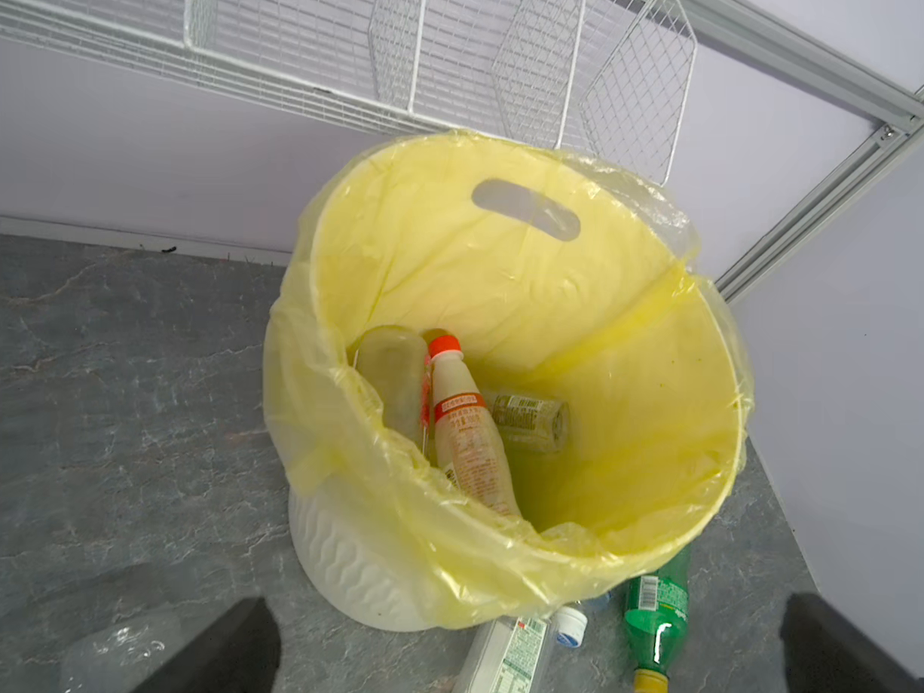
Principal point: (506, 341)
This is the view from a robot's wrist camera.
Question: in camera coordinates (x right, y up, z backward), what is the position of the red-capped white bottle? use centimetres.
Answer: (-4.1, -6.9, -40.1)

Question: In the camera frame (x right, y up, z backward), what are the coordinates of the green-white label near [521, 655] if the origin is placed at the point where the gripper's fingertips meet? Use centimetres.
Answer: (0.3, -18.9, -31.8)

